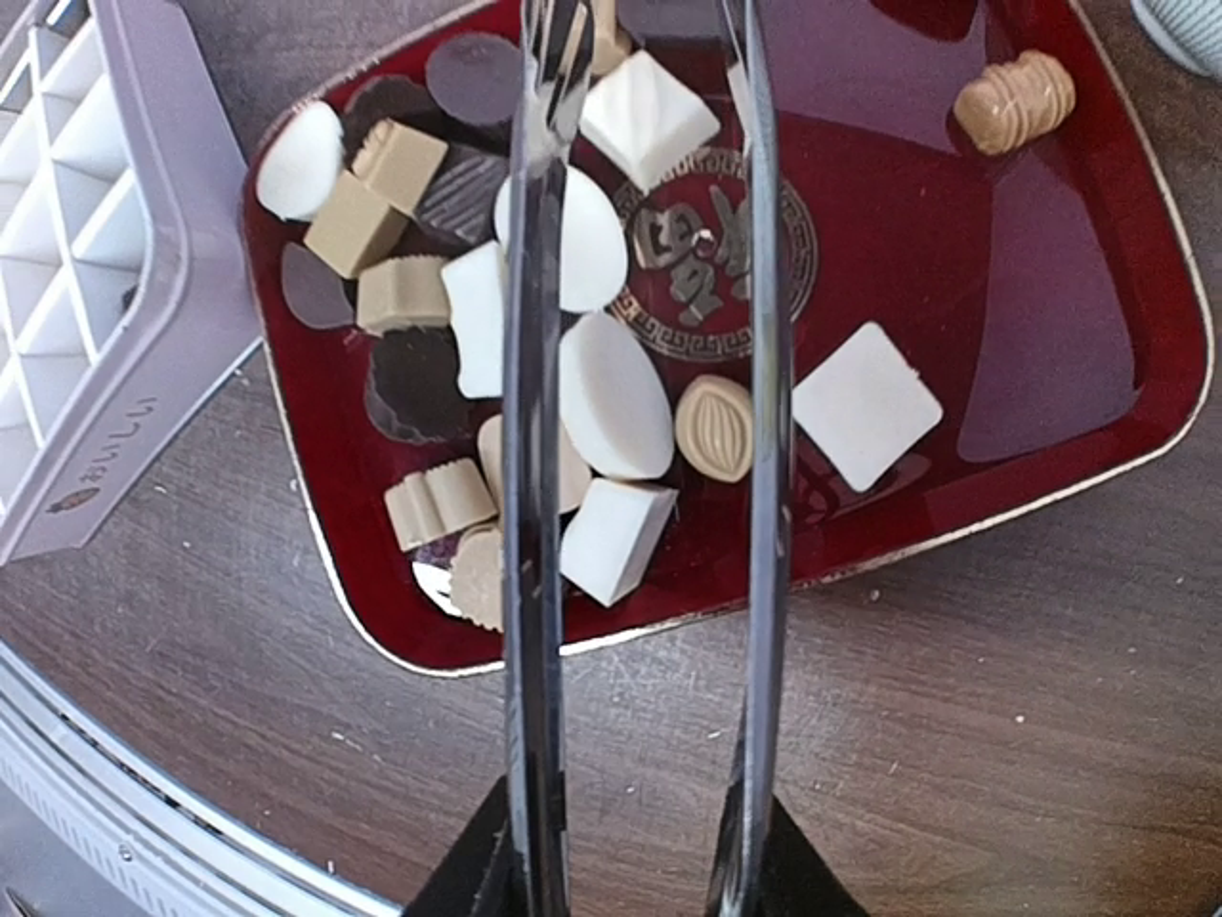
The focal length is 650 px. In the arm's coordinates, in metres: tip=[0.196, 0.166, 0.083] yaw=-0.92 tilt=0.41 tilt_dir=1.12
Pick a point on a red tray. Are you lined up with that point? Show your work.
Red tray: at (1028, 277)
Spot straight below the gripper: (685, 645)
Gap right in the image ≈ 0.092 m
Gap up in the image ≈ 0.095 m
Image right, in the arm's axes = (cos(yaw), sin(yaw)) = (cos(-0.92), sin(-0.92)) = (0.606, -0.796)
Image up, in the arm's axes = (-sin(yaw), cos(yaw)) = (0.796, 0.606)
Move = gap right × image right + gap up × image up = 0.092 × (0.606, -0.796) + 0.095 × (0.796, 0.606) = (0.131, -0.016) m
Target = tip + move = (0.196, 0.166) + (0.131, -0.016) = (0.327, 0.150) m
Length of the move = √(0.131² + (-0.016)²) = 0.132 m
Lined up (within 0.02 m)? 0.132 ≥ 0.02, so no
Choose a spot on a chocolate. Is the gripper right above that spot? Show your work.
Chocolate: at (316, 300)
Spot straight below the gripper: (685, 645)
Gap right in the image ≈ -0.097 m
Gap up in the image ≈ 0.095 m
Image right, in the arm's axes = (cos(yaw), sin(yaw)) = (cos(-0.92), sin(-0.92)) = (0.606, -0.796)
Image up, in the arm's axes = (-sin(yaw), cos(yaw)) = (0.796, 0.606)
Move = gap right × image right + gap up × image up = -0.097 × (0.606, -0.796) + 0.095 × (0.796, 0.606) = (0.017, 0.135) m
Target = tip + move = (0.196, 0.166) + (0.017, 0.135) = (0.213, 0.301) m
Length of the move = √(0.017² + 0.135²) = 0.136 m
Lined up (within 0.02 m)? 0.136 ≥ 0.02, so no
